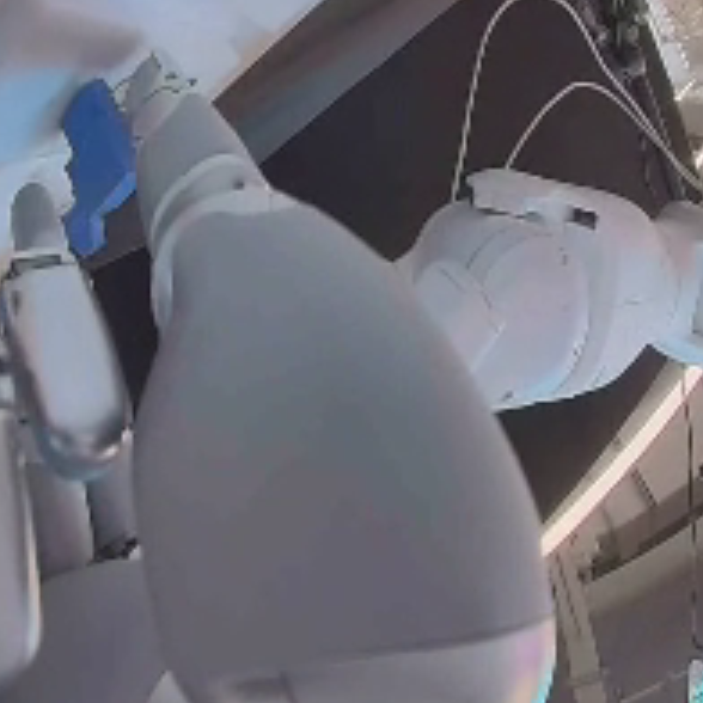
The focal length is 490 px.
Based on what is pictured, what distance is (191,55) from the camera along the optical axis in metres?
0.151

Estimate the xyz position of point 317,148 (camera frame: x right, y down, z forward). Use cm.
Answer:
(-4.1, -22.8, 66.5)

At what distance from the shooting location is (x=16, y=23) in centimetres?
7.2

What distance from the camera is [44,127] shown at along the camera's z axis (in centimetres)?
11.1

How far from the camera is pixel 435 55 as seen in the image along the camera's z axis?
2.071 feet

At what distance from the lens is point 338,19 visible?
0.892 feet

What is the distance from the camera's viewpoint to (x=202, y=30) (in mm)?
143

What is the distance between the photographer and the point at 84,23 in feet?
0.299

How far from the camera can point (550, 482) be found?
1.275 m

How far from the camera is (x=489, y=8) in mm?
613

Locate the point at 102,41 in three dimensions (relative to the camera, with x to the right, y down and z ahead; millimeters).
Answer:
(-62, -65, 102)
